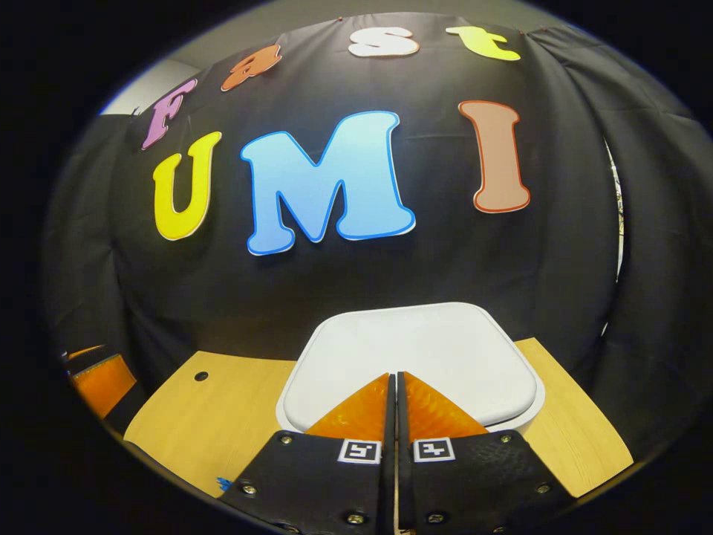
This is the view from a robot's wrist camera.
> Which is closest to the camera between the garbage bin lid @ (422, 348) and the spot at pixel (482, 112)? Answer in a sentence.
Of the garbage bin lid @ (422, 348) and the spot at pixel (482, 112), the lower depth value goes to the garbage bin lid @ (422, 348).
